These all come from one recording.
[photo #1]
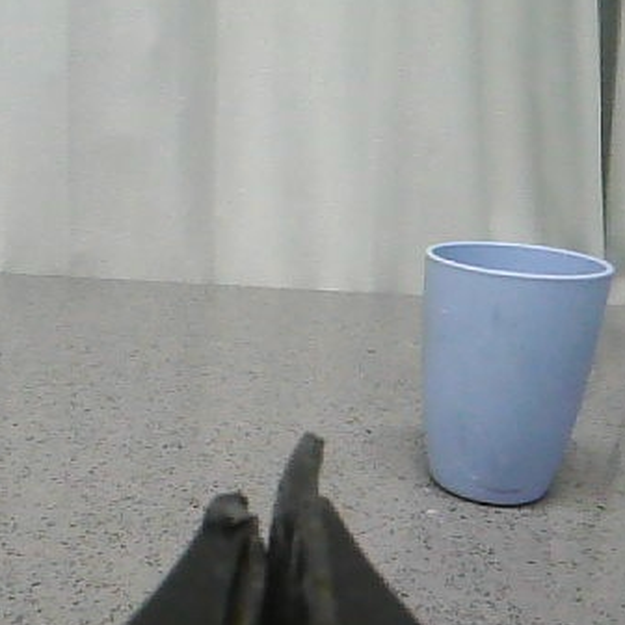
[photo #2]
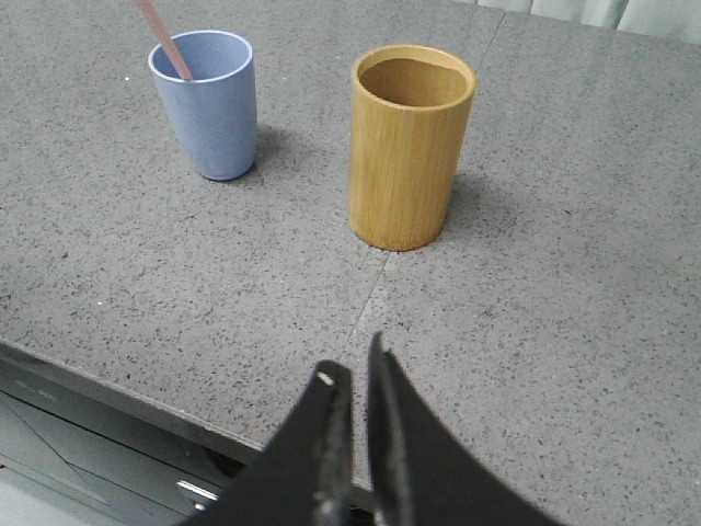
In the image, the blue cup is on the left.
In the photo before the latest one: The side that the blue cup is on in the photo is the right.
